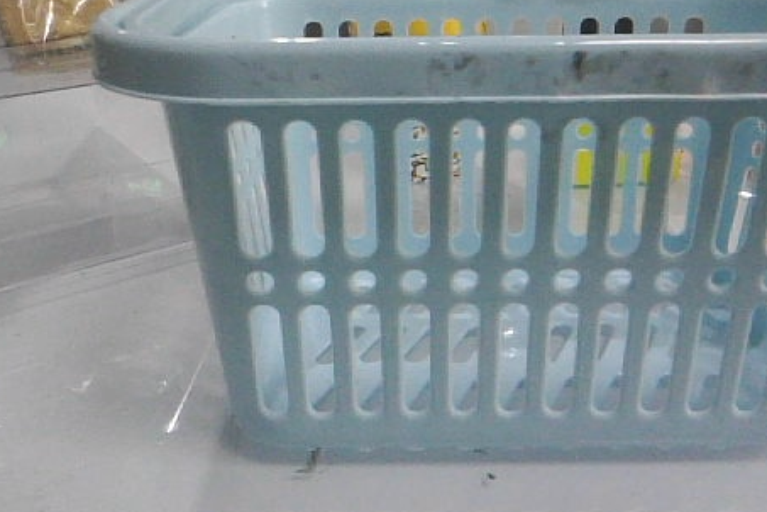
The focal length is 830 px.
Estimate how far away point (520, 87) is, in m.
0.26
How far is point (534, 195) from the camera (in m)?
0.29
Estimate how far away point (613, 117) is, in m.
0.28
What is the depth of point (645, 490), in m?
0.34
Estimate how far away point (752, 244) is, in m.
0.31
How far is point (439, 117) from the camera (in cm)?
28.1
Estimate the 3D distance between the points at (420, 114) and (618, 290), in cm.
10.1
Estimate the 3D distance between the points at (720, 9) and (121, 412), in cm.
37.2
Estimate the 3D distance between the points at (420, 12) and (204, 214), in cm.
20.8
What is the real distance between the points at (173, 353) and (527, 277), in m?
0.21
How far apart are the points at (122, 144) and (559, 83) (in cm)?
58.5
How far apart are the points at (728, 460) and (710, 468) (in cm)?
1.1
